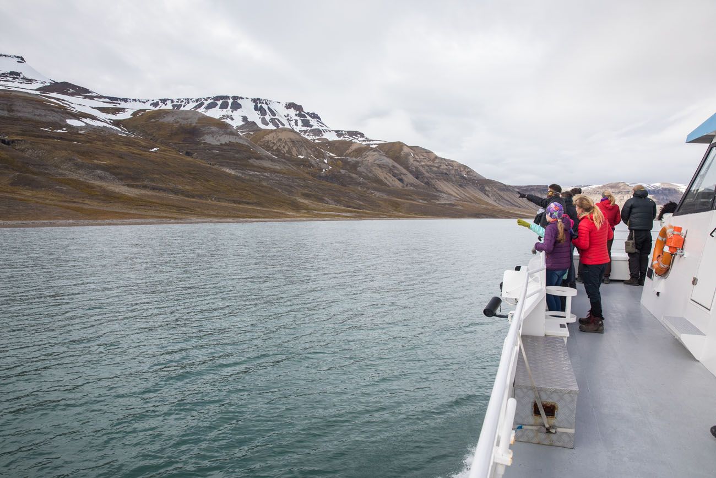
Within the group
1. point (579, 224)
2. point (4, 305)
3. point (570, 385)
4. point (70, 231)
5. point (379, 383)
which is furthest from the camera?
point (70, 231)

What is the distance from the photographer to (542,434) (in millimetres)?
4754

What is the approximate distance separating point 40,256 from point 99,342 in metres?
26.1

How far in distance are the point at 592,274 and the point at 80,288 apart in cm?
2439

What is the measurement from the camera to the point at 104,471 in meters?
8.12

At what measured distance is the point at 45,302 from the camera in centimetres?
2014

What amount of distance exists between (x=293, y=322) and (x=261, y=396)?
6.44 m

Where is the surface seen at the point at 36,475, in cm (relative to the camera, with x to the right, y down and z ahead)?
(-586, 431, 795)

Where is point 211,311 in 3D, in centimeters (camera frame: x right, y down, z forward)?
(-638, 314, 1897)

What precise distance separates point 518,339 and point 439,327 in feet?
40.8

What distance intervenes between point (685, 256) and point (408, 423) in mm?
6283

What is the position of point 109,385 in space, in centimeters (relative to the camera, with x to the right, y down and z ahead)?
(-654, 386, 1149)

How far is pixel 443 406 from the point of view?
411 inches

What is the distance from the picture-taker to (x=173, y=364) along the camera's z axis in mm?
12953

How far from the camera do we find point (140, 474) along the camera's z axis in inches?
316

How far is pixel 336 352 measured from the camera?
1396 centimetres

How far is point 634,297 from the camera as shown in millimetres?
11125

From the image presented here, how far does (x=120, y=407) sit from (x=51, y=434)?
141cm

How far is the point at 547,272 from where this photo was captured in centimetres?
815

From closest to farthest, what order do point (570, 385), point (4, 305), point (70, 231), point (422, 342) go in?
point (570, 385)
point (422, 342)
point (4, 305)
point (70, 231)

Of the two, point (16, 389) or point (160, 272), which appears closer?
point (16, 389)
